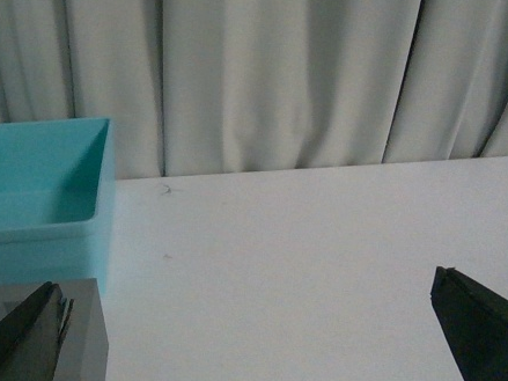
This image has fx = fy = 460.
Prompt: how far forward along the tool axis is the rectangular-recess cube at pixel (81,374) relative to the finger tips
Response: around 119 mm

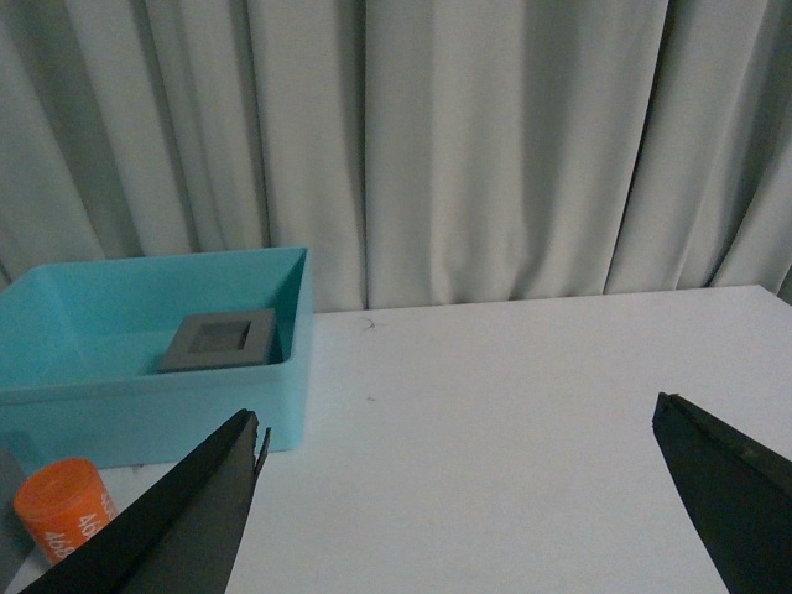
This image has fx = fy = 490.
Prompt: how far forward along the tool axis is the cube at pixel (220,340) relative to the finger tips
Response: around 299 mm

